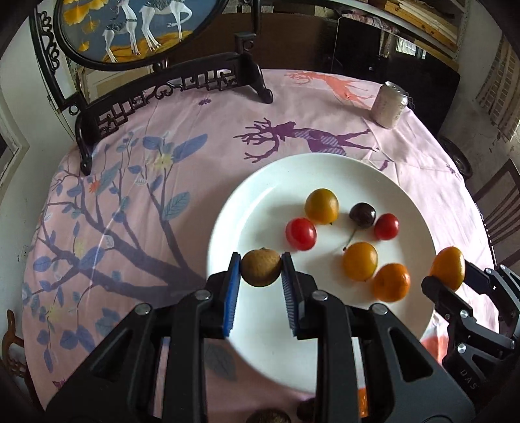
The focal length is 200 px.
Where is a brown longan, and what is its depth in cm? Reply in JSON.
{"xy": [260, 267], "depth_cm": 11.1}
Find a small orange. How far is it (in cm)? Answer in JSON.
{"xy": [391, 281], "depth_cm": 14.6}
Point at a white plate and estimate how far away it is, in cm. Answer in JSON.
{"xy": [260, 182], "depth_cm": 20.7}
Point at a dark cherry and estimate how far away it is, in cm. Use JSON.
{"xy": [362, 214], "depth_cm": 19.3}
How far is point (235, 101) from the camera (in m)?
0.343
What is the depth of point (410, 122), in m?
0.352
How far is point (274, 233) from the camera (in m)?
0.202
